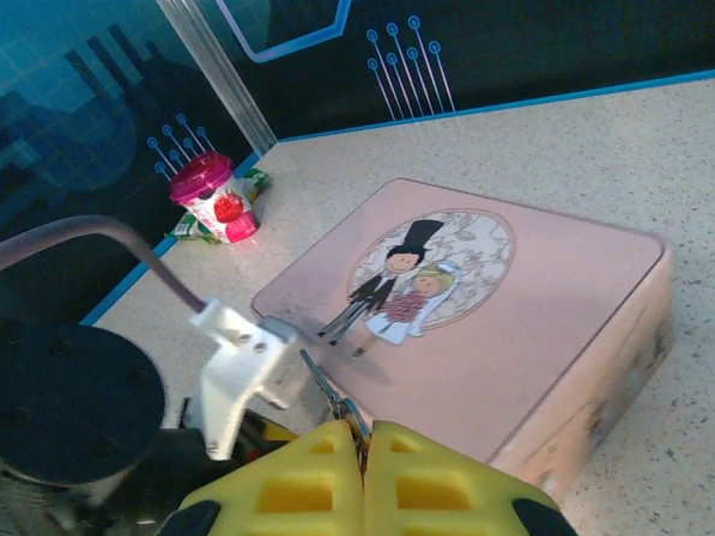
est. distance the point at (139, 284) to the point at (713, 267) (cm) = 71
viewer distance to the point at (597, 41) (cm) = 54
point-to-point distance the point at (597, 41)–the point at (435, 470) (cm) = 61
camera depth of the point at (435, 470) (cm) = 7
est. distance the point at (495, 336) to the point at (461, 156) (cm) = 37
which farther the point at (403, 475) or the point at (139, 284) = point at (139, 284)
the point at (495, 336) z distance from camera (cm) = 25
